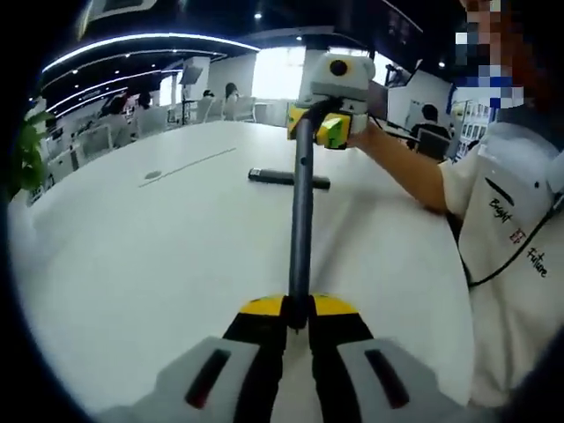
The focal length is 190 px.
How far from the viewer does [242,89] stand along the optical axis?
4.48m

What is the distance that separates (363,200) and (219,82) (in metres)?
6.55

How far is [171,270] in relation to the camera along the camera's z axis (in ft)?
0.50

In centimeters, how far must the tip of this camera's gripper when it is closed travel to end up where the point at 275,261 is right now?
6.6

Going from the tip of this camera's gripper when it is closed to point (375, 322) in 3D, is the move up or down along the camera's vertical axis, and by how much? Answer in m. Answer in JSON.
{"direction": "down", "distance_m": 0.048}

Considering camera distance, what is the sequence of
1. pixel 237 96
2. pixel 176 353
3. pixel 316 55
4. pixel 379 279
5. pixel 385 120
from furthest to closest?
pixel 316 55
pixel 237 96
pixel 385 120
pixel 379 279
pixel 176 353

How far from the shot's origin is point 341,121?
14.1 centimetres

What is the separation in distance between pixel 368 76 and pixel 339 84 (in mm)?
47

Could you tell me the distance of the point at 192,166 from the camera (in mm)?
363

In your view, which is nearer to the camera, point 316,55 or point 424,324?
point 424,324

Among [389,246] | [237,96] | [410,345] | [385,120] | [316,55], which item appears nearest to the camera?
[410,345]

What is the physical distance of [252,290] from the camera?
15.5 centimetres

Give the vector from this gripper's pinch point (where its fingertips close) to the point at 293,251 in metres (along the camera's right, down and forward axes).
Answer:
(0.002, -0.024, 0.006)

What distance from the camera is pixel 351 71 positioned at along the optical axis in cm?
17.4

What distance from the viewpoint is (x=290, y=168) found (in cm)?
39.7

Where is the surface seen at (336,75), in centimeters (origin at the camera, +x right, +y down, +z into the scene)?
(5.3, -17.6, 18.3)

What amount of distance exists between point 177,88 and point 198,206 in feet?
20.79

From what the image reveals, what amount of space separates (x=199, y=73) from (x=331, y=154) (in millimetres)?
3606

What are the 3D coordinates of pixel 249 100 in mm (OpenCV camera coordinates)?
(-873, -2238, 3066)

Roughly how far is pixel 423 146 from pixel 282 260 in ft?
7.51

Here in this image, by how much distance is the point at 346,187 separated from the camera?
358mm

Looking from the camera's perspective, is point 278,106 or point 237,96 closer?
point 237,96

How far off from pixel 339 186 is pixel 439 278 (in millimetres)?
247

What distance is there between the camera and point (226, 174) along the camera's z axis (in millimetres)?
345

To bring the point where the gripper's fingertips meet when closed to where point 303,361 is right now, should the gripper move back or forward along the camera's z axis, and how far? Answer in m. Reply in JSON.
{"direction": "back", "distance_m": 0.018}

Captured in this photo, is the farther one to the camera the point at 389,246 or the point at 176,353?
the point at 389,246

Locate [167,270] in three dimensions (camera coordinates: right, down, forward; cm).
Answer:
(-13.0, 5.7, 15.2)
